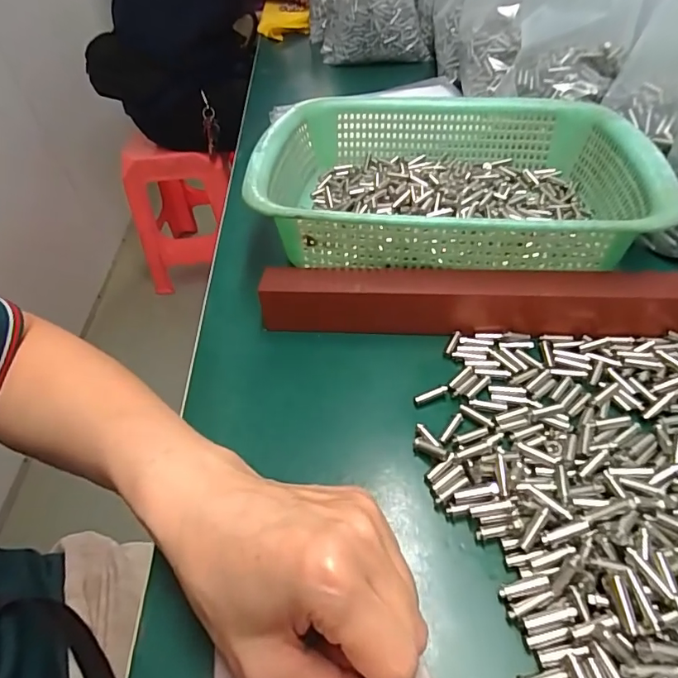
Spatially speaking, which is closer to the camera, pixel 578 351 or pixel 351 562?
pixel 351 562

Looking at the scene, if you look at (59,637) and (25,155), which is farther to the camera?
(25,155)

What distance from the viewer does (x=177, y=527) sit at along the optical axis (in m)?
0.203

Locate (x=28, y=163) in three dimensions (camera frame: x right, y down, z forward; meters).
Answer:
(-0.912, -0.522, 1.348)

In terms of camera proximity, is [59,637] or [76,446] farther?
[59,637]

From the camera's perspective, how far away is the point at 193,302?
62.83 inches

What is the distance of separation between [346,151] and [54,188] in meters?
1.295

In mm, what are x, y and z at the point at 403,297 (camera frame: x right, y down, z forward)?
(41, -29, 306)

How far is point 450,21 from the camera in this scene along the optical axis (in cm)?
64.4

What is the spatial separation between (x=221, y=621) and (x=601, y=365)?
246 millimetres

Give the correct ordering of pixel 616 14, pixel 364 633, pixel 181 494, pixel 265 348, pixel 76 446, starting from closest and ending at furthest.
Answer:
pixel 364 633, pixel 181 494, pixel 76 446, pixel 265 348, pixel 616 14

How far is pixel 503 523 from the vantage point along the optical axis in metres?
0.235

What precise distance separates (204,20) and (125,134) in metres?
0.376

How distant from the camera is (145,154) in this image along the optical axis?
130.5cm

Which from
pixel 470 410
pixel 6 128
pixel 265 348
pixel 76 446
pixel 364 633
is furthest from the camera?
pixel 6 128

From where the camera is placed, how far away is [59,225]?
1454 mm

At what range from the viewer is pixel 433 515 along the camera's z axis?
24.8 centimetres

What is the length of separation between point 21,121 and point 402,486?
156.4cm

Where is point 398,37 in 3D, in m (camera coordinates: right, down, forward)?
(0.096, -0.492, 0.718)

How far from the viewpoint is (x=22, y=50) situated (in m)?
1.257

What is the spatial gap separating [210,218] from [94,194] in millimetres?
513

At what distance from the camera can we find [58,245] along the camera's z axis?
148.3 centimetres

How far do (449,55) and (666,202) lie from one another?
1.669 feet
